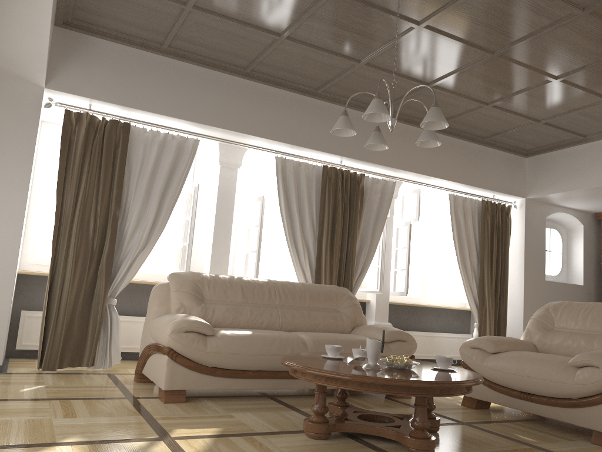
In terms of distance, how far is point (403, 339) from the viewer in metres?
4.33

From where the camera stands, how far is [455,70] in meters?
4.75

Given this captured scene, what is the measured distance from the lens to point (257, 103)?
5.22m

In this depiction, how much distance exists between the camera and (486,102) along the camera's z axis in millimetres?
5407

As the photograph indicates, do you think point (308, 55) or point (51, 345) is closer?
point (51, 345)

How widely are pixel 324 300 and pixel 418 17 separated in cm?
247

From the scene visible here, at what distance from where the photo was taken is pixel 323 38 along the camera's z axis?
4353 mm

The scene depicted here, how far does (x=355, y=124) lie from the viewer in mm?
5759

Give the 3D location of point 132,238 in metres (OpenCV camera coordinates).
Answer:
(-1.54, 0.11, 4.76)

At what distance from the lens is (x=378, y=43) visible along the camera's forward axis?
4368mm

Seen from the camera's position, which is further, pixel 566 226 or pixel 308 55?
pixel 566 226

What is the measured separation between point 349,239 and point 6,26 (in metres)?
3.69

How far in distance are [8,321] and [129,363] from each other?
4.30ft

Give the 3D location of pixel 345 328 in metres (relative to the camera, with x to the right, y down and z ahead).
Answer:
(0.40, 0.91, 4.66)

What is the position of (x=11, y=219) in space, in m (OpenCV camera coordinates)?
(-2.29, -0.05, 4.12)

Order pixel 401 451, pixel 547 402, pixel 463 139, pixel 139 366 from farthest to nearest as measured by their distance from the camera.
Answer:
pixel 463 139, pixel 139 366, pixel 547 402, pixel 401 451

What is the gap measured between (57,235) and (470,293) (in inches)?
188

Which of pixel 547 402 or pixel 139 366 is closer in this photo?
pixel 547 402

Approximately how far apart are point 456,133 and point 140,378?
178 inches

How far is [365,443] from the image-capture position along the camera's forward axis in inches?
110

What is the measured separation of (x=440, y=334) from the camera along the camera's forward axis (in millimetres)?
7073

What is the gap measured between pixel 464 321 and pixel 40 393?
5.71 metres

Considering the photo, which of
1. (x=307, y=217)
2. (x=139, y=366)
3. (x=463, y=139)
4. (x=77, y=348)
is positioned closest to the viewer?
(x=139, y=366)
